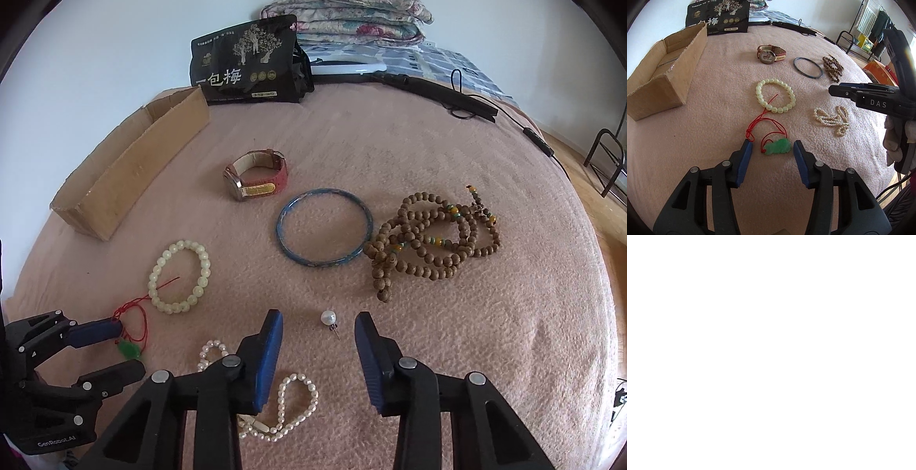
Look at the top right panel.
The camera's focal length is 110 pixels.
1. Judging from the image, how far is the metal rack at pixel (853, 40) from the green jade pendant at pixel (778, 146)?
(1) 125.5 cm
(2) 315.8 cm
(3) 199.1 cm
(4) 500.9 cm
3
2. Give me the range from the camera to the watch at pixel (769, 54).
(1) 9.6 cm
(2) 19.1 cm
2
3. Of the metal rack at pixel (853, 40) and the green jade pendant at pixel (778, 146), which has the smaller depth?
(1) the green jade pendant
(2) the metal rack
1
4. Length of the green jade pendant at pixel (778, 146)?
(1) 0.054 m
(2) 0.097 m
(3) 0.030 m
3
